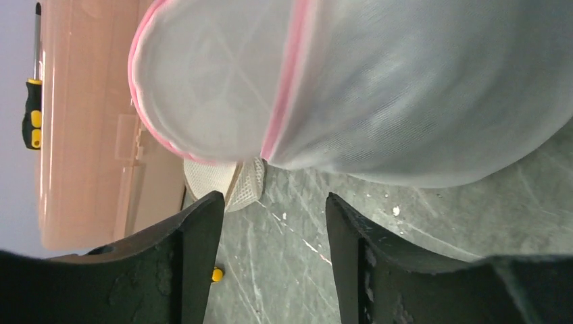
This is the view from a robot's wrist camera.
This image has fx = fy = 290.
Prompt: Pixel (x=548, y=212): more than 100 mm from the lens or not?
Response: Yes

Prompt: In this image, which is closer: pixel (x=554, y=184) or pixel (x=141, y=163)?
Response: Pixel (x=554, y=184)

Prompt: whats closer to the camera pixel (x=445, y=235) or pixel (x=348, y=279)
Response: Pixel (x=348, y=279)

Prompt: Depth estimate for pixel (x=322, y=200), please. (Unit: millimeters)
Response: About 306 mm

